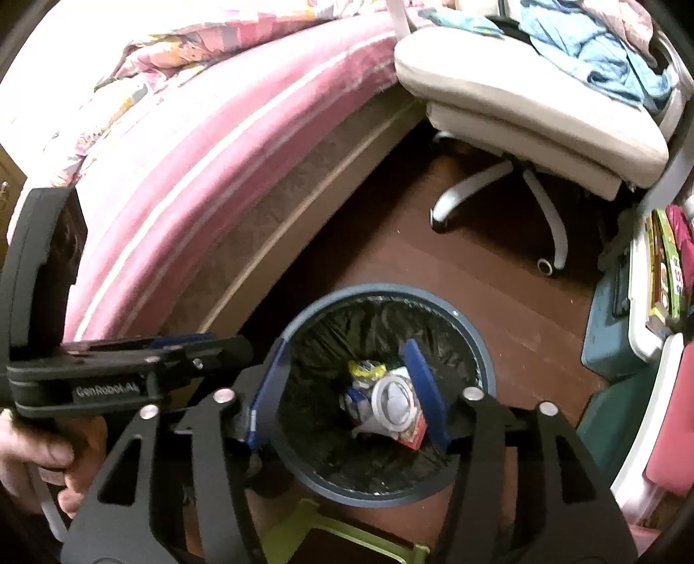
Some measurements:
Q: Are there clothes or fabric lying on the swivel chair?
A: Yes, there are.
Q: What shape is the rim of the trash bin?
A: The rim of the trash bin is round.
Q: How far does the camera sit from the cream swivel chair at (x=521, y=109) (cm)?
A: 24.6 centimetres.
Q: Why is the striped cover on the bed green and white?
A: It's actually pink and white.
